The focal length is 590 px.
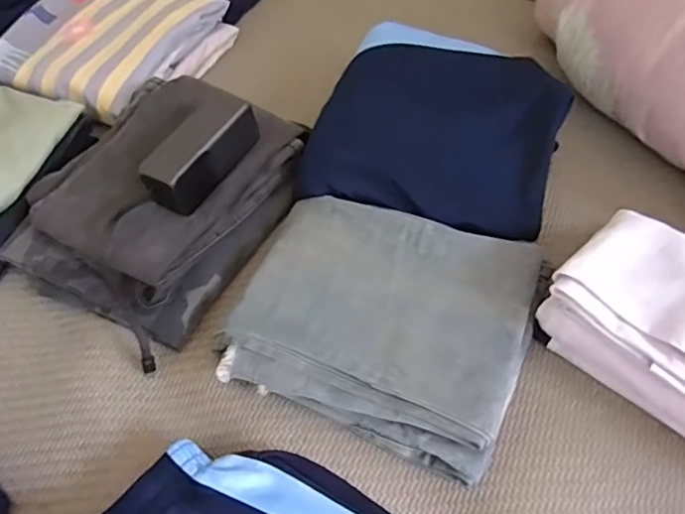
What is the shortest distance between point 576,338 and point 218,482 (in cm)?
31.8

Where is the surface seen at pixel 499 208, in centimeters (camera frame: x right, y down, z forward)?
(15.5, -4.7, 58.1)

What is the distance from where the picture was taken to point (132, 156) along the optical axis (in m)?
0.65

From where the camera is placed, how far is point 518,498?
475 mm

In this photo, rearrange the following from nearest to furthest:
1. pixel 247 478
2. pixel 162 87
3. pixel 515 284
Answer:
1. pixel 247 478
2. pixel 515 284
3. pixel 162 87

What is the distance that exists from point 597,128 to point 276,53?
1.570 feet

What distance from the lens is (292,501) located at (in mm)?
462

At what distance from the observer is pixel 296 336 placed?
0.53 meters

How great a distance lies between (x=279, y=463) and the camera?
487 millimetres

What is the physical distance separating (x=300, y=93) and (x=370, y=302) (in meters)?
0.45

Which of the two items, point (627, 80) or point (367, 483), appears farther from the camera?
point (627, 80)

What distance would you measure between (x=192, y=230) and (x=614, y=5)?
0.51m

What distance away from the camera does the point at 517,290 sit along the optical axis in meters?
0.55

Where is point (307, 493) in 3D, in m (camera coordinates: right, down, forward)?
(-0.028, 0.189, 0.470)

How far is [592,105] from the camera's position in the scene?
2.352 ft

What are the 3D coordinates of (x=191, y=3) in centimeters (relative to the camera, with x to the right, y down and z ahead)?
(-21.1, -35.4, 82.3)

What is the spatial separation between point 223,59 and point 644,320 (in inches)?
26.73

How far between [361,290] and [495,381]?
14.5 centimetres

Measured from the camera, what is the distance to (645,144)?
0.66 metres

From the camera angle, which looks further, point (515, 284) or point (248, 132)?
point (248, 132)

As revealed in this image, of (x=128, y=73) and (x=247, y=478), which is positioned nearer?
(x=247, y=478)

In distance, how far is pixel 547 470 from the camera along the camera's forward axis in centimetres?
48.6

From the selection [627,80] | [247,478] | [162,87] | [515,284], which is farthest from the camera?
[162,87]
